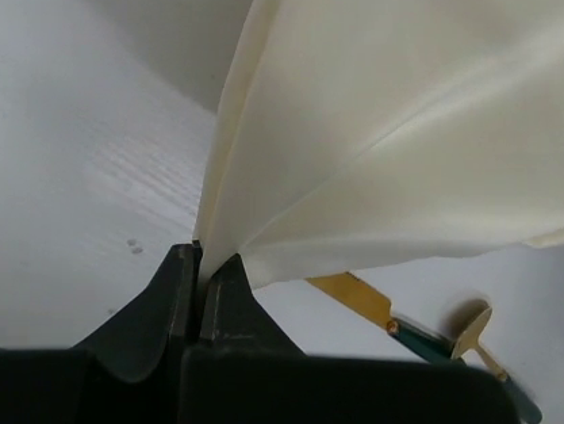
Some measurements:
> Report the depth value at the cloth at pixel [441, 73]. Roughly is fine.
About 0.22 metres
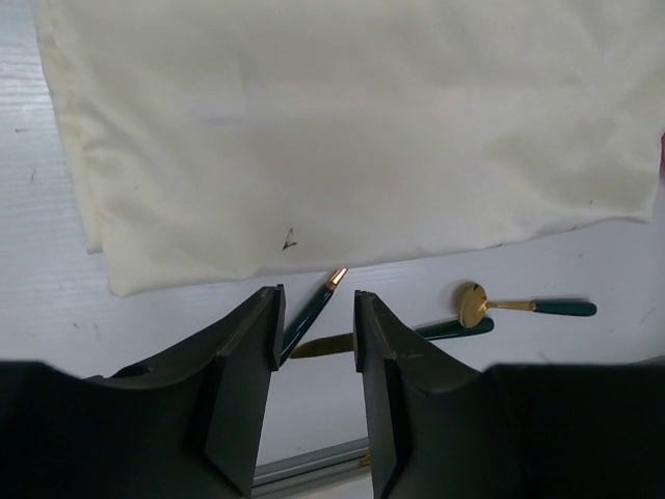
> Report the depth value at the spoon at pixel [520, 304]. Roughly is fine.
About 0.40 metres
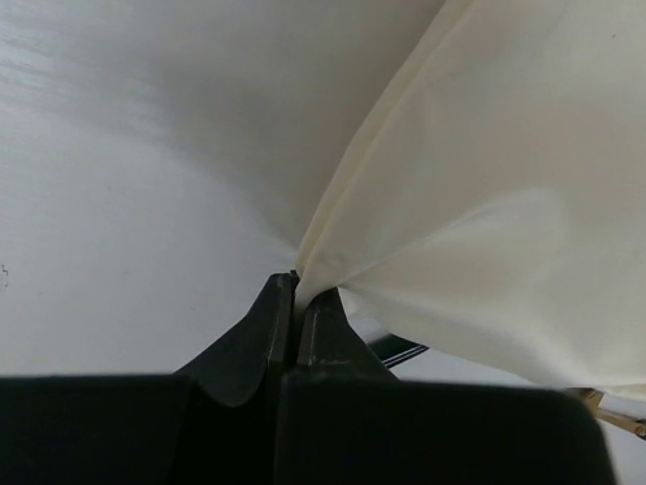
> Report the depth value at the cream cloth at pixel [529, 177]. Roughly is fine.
About 0.17 metres
